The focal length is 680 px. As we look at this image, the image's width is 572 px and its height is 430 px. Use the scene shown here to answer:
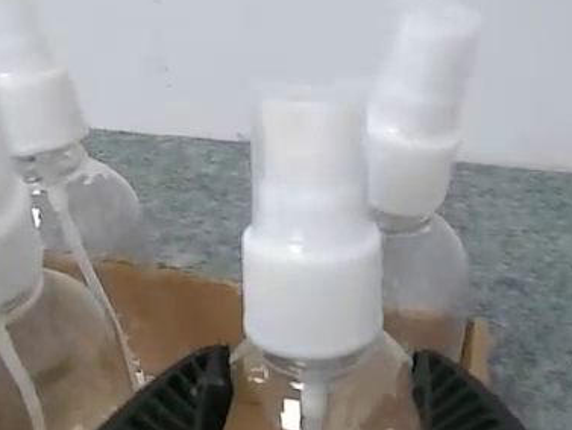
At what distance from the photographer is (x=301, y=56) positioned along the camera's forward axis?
36.3cm

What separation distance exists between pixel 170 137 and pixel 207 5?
84 mm

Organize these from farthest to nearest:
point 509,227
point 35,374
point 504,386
1. point 509,227
2. point 504,386
3. point 35,374

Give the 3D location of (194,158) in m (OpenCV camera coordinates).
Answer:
(-0.052, -0.032, 0.402)

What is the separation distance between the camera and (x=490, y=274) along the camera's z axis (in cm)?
31.1

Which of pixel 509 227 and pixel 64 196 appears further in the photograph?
pixel 509 227

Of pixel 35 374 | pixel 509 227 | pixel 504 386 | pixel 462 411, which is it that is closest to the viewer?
pixel 462 411

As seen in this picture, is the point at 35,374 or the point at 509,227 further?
the point at 509,227

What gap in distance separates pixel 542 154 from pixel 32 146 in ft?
0.91

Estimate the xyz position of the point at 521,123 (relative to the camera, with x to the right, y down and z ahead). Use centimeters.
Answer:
(12.5, -4.9, 35.5)

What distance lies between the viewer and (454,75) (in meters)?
0.35

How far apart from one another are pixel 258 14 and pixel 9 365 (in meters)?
0.26

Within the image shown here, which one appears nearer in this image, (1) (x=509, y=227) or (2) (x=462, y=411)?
(2) (x=462, y=411)

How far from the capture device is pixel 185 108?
39.7 centimetres

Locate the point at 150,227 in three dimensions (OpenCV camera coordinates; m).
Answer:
(-0.067, 0.006, 0.348)

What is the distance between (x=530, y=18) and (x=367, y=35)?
3.16 inches

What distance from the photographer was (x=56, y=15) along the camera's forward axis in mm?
382

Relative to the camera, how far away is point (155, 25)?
37.2 cm

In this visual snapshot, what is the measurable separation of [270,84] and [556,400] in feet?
0.72

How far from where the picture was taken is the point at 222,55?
373mm

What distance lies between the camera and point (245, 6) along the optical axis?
355 millimetres

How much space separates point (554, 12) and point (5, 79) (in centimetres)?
25.6

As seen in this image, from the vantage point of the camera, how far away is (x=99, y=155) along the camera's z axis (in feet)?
1.34
